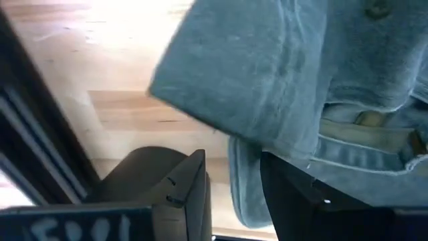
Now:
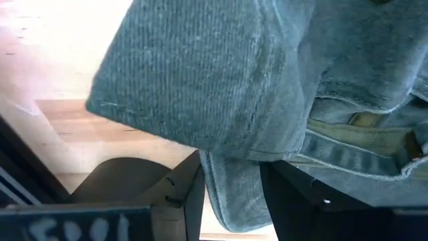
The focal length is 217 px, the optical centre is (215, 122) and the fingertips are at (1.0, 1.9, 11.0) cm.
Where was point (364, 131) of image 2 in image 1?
[370, 130]
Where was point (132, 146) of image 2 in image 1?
[162, 136]
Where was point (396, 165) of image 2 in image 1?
[400, 161]
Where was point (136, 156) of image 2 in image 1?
[164, 145]
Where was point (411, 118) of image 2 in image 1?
[414, 120]
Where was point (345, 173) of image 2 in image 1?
[352, 170]
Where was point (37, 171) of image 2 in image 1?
[80, 154]
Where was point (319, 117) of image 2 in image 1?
[329, 117]
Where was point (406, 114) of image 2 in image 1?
[410, 115]
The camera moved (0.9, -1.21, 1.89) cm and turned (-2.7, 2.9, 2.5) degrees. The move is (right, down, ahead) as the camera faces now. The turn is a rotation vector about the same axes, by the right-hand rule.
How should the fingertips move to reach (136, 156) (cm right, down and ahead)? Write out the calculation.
In image 1: (164, 145)
Lens distortion: small
Corrected for the turn = (164, 145) rotated by (2.7, -2.9, -2.5) degrees = (153, 137)
Disparity in y = 137 − 156 = -19 px
Pixels from centre = 137 − 122 = 15 px
Depth = (focal length × move down − pixels from centre × move ahead) / disparity = (217 × (-1.21) − 15 × 1.89) / (-19) = (-262.57 − 28.35) / (-19) = -290.92 / (-19) = 15.3 cm
Right of the camera = (x − centre x) × depth / focal length = (136 − 215) × 15.3 / 217 = -5.6 cm
Down from the camera = (y − centre y) × depth / focal length = (156 − 122) × 15.3 / 217 = 2.4 cm
Offset = (right, down, depth) − fingertips = (-5.6, 2.4, 15.3) − (1.0, 1.9, 11.0) = (-6.6, 0.5, 4.3) cm
If I closed now, would that point be between the fingertips? no
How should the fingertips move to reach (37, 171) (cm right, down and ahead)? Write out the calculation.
In image 1: (80, 154)
Lens distortion: small
Corrected for the turn = (80, 154) rotated by (2.7, -2.9, -2.5) degrees = (67, 151)
Disparity in x = 67 − 37 = 30 px
Pixels from centre = 67 − 215 = -148 px
Depth = (focal length × move right − pixels from centre × move ahead) / disparity = (217 × 0.9 − (-148) × 1.89) / 30 = (195.3 − (-279.72)) / 30 = 475.02 / 30 = 15.8 cm
Right of the camera = (x − centre x) × depth / focal length = (37 − 215) × 15.8 / 217 = -13.0 cm
Down from the camera = (y − centre y) × depth / focal length = (171 − 122) × 15.8 / 217 = 3.6 cm
Offset = (right, down, depth) − fingertips = (-13.0, 3.6, 15.8) − (1.0, 1.9, 11.0) = (-14.0, 1.7, 4.8) cm
If I closed now, would that point be between the fingertips? no
